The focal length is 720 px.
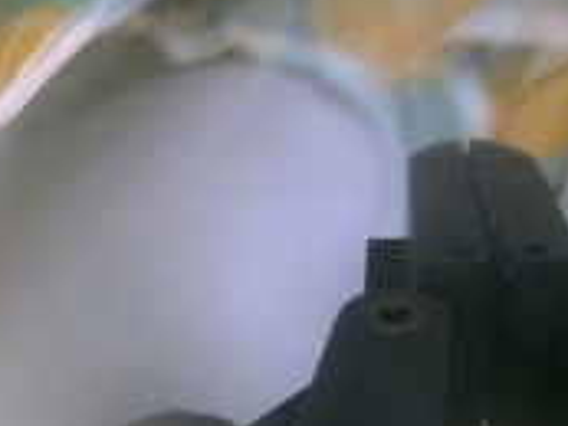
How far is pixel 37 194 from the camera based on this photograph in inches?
7.19

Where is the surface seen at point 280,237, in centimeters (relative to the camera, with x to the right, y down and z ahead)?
(0.0, 0.5, 16.4)

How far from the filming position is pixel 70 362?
0.165m

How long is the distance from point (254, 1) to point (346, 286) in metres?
0.079

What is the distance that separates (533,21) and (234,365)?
0.105 m

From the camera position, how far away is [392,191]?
6.31 inches

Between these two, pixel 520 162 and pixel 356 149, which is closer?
pixel 520 162

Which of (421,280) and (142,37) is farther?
(142,37)

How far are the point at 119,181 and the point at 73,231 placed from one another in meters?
0.015

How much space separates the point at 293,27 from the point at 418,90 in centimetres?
3.7

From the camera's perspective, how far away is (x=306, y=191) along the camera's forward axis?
167mm

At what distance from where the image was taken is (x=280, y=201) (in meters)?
0.168

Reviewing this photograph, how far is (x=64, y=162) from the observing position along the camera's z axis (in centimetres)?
18.5

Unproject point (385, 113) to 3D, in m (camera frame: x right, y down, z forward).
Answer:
(0.024, -0.024, 0.166)

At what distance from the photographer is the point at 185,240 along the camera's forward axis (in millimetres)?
170

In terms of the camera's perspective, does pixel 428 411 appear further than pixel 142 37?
No

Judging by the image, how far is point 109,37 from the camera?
0.643 feet

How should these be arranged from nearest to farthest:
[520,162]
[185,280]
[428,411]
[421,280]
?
1. [428,411]
2. [421,280]
3. [520,162]
4. [185,280]

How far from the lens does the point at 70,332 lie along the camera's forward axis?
167mm

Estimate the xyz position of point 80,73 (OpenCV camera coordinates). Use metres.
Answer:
(-0.052, -0.037, 0.194)

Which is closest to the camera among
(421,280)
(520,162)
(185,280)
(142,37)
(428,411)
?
(428,411)

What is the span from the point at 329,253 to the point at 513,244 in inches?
3.29

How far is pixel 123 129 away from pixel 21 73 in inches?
2.08
